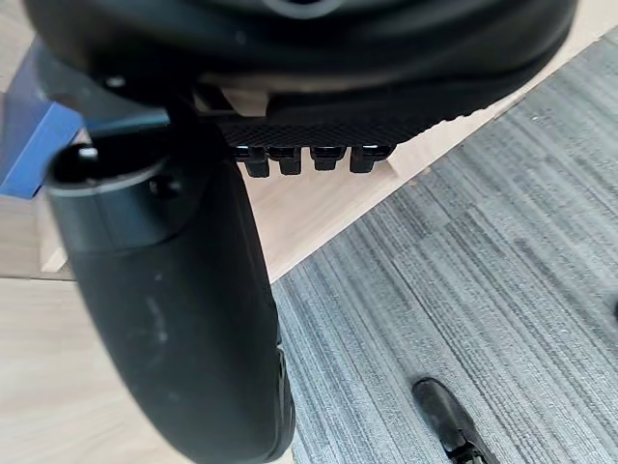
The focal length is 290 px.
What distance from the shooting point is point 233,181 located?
0.201 ft

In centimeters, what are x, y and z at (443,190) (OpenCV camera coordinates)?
(26.1, -8.8, 58.8)

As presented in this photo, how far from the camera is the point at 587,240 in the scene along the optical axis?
18.44 inches

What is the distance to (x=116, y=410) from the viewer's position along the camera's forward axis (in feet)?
1.226

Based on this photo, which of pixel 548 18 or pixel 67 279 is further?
pixel 67 279

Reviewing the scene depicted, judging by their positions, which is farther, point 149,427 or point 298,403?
point 298,403

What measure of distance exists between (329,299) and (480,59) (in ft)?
2.109

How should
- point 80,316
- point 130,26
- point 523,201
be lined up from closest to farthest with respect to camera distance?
point 130,26
point 80,316
point 523,201

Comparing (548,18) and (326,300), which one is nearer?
(548,18)

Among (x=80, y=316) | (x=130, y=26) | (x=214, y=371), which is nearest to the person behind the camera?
(x=130, y=26)

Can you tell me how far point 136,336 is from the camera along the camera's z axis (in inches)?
2.17

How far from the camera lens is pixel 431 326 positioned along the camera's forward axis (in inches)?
21.88

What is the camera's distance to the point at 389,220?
633mm

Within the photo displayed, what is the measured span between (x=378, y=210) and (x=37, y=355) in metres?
0.591

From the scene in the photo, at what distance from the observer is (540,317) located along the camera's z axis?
1.574ft

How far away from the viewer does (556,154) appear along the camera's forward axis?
50.7 centimetres

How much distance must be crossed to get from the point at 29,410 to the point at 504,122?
32.16 inches

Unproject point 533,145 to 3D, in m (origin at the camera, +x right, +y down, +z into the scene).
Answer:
(0.395, -0.160, 0.525)

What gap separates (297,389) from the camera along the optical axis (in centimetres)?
66.6

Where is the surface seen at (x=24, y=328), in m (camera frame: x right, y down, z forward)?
(-0.333, 0.108, 0.333)

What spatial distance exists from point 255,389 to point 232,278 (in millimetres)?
31

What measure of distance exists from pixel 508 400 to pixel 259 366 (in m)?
0.582

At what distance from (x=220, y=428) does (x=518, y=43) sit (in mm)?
100
